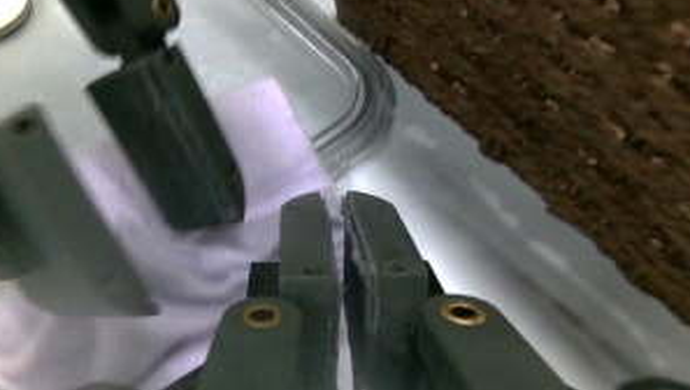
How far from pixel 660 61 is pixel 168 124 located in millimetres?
103

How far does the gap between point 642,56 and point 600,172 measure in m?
0.034

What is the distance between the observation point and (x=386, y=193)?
0.163 metres

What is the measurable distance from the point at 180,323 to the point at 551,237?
11.0 centimetres

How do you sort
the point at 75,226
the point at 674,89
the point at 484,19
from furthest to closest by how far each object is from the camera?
the point at 484,19 > the point at 674,89 > the point at 75,226

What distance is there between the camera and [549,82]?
137mm

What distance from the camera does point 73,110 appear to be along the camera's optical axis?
173 millimetres

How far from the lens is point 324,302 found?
0.221ft

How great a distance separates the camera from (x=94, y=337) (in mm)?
113

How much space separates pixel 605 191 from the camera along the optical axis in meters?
0.140

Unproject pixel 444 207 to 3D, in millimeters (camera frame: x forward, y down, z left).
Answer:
(161, 4, -30)

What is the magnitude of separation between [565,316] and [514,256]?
0.021m

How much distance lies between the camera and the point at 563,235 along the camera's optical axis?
15.8 cm

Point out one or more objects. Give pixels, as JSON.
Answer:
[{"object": "cloth", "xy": [282, 128]}]

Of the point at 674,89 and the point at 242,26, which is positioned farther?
the point at 242,26

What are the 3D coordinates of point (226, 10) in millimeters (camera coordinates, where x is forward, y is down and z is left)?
(200, -74, 48)

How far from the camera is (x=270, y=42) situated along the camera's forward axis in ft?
0.628

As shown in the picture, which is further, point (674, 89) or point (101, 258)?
point (674, 89)
